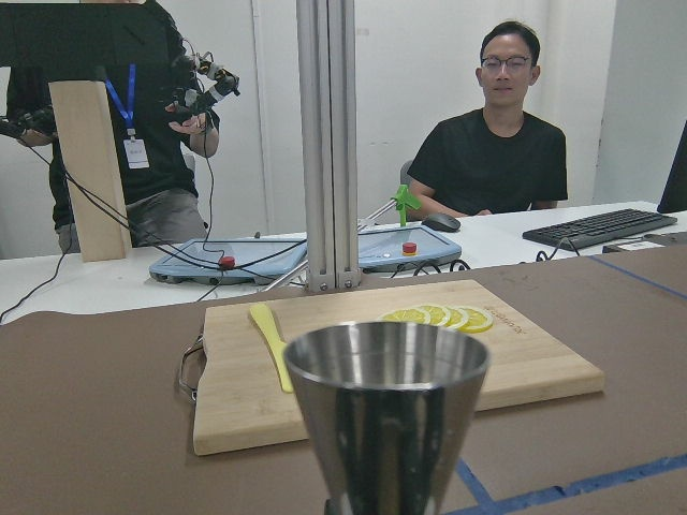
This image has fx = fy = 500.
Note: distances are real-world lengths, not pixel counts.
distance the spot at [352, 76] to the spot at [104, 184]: 77.7 cm
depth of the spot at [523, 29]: 152.8 cm
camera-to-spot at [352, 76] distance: 57.7 cm
